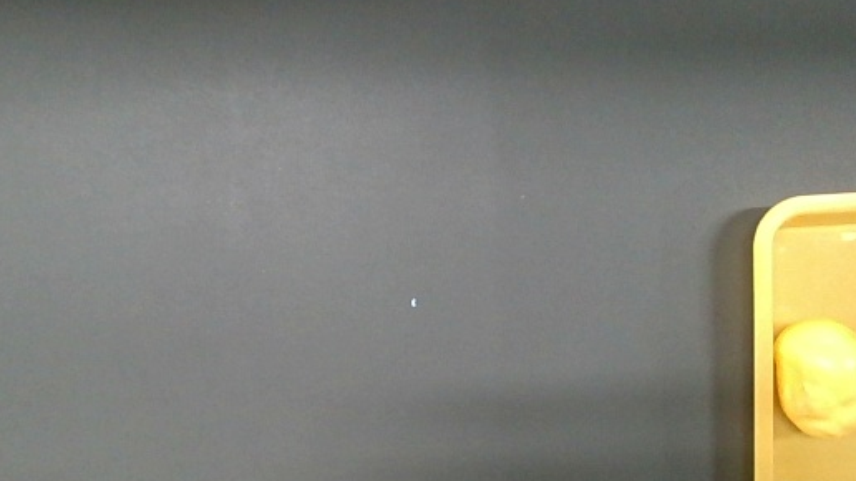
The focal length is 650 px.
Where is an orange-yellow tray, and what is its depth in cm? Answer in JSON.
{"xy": [820, 246], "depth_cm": 51.2}
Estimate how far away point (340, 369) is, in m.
0.539
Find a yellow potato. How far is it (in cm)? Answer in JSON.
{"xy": [825, 365], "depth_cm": 47.0}
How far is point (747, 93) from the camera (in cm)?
50.6
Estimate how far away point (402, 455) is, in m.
0.543
